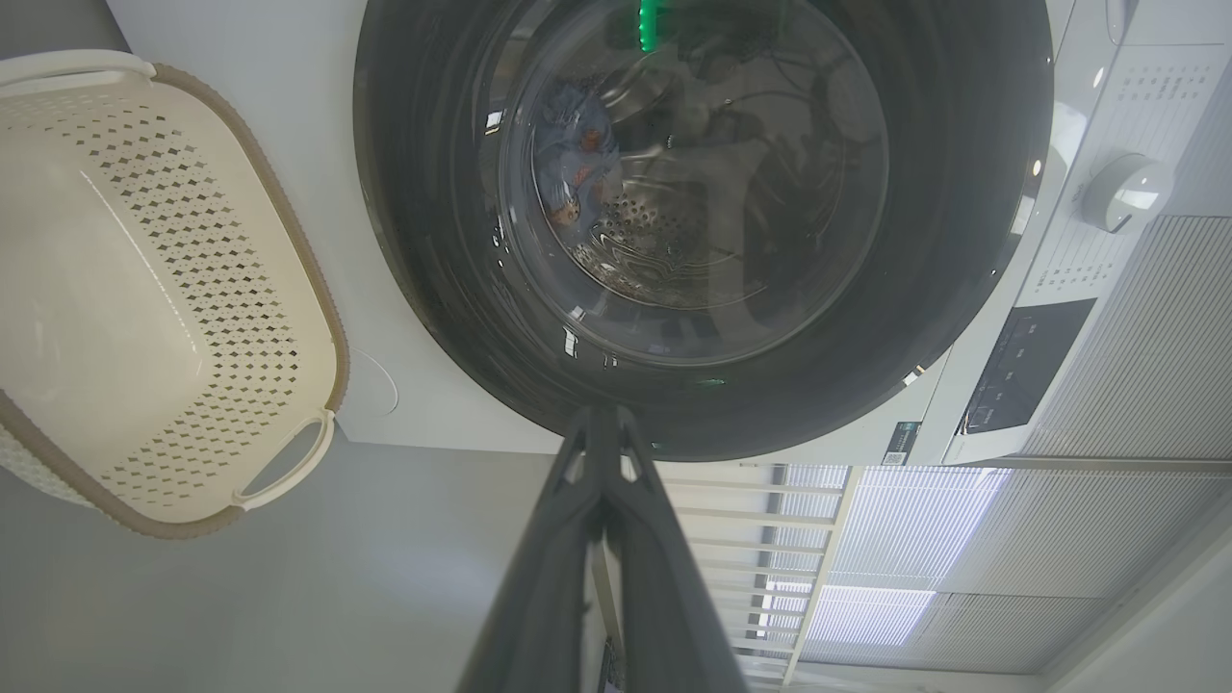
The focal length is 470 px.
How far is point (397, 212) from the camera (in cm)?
35.2
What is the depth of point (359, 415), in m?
0.560
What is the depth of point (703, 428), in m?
0.427
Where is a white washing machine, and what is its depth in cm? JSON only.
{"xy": [861, 343], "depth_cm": 37.5}
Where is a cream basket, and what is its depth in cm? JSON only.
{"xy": [173, 347], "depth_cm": 41.3}
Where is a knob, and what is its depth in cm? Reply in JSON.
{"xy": [1131, 186], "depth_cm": 26.6}
